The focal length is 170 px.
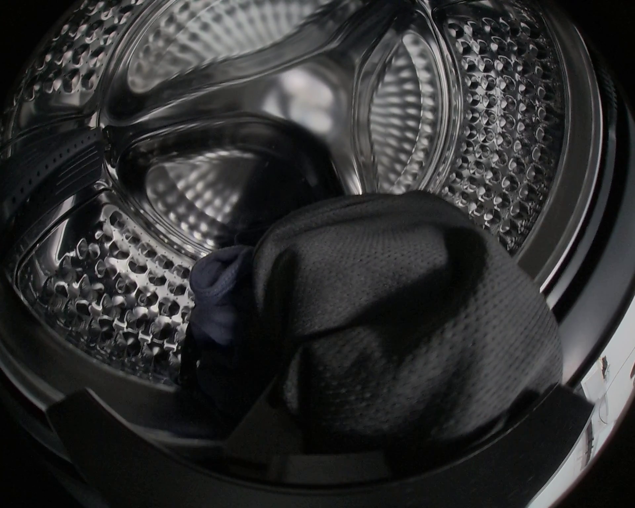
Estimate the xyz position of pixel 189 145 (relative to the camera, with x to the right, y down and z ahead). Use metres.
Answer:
(-0.135, -0.115, 0.137)

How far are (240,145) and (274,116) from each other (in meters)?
0.044

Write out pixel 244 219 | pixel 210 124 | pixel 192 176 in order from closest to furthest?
pixel 210 124, pixel 192 176, pixel 244 219

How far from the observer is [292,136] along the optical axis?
153mm

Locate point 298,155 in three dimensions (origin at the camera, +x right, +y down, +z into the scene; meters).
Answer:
(-0.020, -0.104, 0.167)

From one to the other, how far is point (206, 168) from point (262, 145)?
0.227 feet

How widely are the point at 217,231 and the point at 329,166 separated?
0.178 meters

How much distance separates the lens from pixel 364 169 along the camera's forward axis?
0.194m

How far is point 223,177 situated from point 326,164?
12.0 centimetres

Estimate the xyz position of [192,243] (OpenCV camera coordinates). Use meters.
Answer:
(-0.175, -0.014, 0.209)

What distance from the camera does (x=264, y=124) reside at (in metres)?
0.140

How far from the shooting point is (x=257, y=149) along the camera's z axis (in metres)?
0.158

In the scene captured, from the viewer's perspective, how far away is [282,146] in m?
0.158

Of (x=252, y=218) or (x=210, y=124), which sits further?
(x=252, y=218)

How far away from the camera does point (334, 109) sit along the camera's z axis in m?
0.140

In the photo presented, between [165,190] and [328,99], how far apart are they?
209 mm

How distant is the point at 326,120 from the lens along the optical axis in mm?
147

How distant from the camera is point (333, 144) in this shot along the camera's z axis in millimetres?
163

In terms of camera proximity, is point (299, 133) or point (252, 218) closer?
point (299, 133)

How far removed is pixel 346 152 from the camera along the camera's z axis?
0.173m

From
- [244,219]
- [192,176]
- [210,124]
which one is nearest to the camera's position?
[210,124]

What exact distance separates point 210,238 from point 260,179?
0.398 feet
